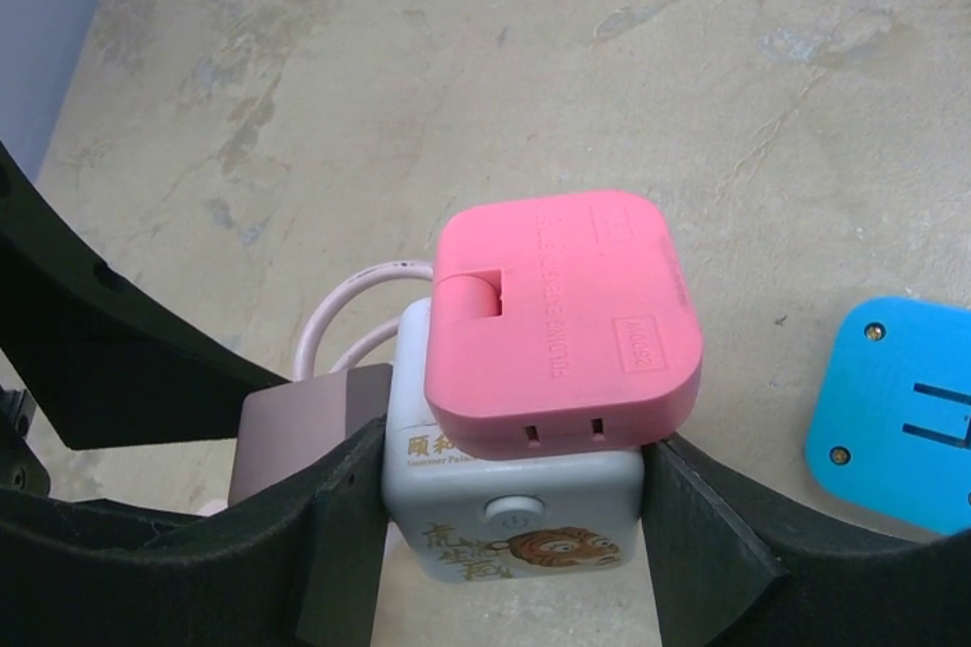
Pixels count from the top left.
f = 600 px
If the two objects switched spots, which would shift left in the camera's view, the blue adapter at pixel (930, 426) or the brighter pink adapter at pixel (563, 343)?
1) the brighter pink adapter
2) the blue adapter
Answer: 2) the blue adapter
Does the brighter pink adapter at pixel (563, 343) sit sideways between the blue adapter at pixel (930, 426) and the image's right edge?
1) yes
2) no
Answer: 2) no
